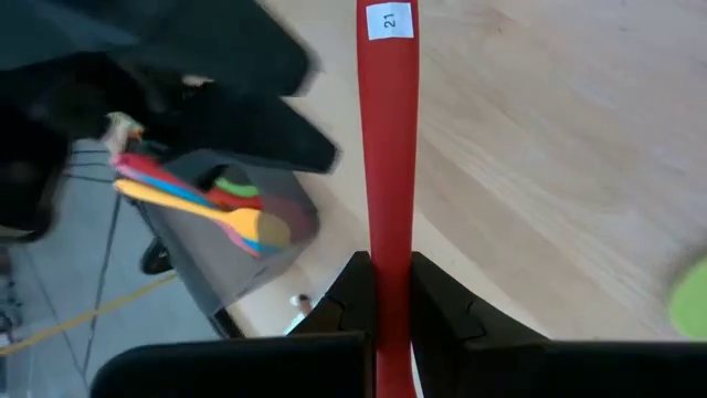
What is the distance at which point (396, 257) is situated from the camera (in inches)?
3.62

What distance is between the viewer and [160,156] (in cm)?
16.1

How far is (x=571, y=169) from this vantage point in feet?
0.704

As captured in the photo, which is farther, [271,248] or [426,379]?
[271,248]

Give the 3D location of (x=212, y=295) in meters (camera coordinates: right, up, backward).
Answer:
(-0.141, -0.091, -0.349)

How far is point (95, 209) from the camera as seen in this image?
3.245 meters

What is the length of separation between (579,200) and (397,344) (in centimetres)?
17.8

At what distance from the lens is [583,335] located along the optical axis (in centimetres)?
22.4

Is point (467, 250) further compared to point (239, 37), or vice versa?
point (467, 250)

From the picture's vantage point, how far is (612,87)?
7.73 inches

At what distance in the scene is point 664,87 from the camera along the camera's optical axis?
18.3 cm

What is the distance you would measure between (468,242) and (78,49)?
0.789 feet

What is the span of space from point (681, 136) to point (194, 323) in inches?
103.64

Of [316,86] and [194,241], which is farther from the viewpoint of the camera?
[194,241]

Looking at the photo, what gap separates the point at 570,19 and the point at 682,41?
0.176ft

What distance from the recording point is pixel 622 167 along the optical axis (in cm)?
19.9

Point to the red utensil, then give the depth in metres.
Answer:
(386, 144), 0.089 metres

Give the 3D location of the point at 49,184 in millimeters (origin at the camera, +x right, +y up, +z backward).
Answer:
(-120, 7, -138)
